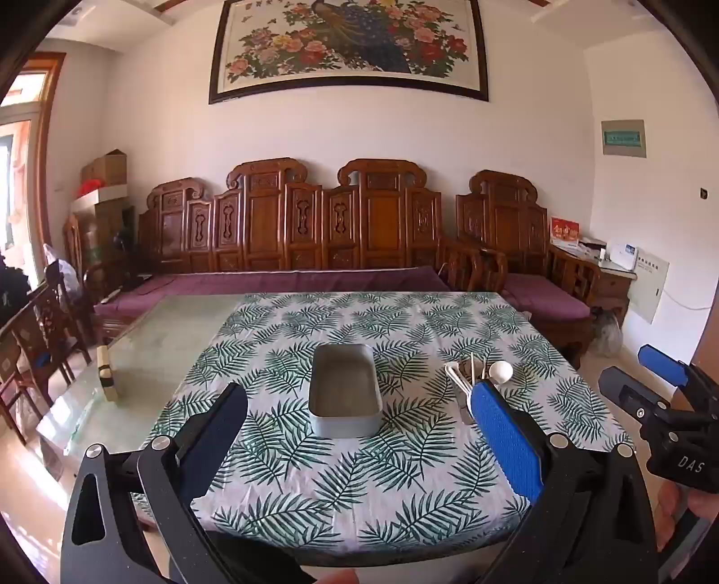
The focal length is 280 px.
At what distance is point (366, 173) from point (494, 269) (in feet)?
2.955

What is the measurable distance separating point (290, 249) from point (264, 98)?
1021 millimetres

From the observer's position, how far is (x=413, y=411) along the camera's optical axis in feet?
1.572

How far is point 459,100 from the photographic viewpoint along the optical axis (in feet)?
4.261

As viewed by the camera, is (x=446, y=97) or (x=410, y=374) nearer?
(x=410, y=374)

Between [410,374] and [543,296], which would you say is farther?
[543,296]

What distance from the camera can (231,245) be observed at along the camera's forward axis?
156.1 cm

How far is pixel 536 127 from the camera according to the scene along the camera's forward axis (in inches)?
52.10

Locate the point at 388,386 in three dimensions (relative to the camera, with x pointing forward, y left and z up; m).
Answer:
(0.547, -0.060, -0.164)

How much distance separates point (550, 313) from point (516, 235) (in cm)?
69.3

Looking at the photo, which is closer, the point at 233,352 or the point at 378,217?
the point at 233,352

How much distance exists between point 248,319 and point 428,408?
1.903ft

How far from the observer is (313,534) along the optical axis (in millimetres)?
264

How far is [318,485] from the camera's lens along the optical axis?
337 mm

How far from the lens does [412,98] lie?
4.297ft

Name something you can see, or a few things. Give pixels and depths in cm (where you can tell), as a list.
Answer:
- leaf-patterned tablecloth [405,485]: 33.9 cm
- glass-topped table [157,337]
- carved wooden sofa [337,234]: 155.9 cm
- small wooden block [107,373]
- empty grey metal tray [344,395]: 51.8 cm

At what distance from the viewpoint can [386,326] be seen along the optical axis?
2.523 feet

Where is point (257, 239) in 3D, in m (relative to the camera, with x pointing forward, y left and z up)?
(1.560, 0.614, 0.401)
